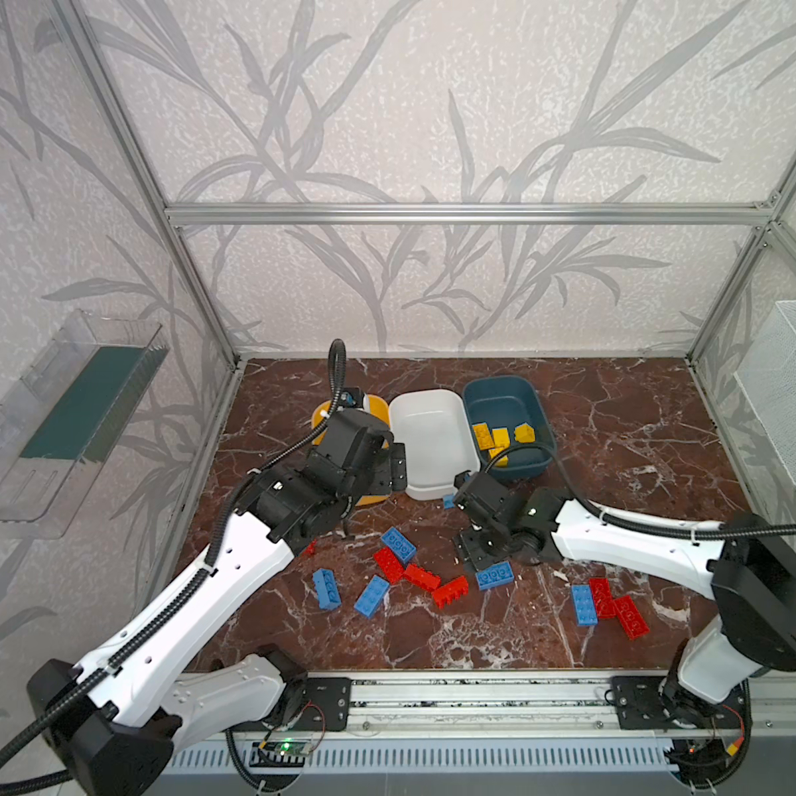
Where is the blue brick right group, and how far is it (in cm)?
(584, 601), 83.9 cm
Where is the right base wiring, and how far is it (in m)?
(712, 758), 0.717 m
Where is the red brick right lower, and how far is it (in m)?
(633, 622), 0.813 m
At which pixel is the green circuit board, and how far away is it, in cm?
(290, 752), 71.1 cm
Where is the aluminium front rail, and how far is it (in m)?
(784, 701), 0.762 m
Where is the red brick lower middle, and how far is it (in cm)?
(450, 593), 83.6 cm
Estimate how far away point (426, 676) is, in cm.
78.4
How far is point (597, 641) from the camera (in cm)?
81.5
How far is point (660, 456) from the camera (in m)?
1.047
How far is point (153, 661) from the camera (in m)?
0.398
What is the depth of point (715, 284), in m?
1.120
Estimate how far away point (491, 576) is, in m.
0.860
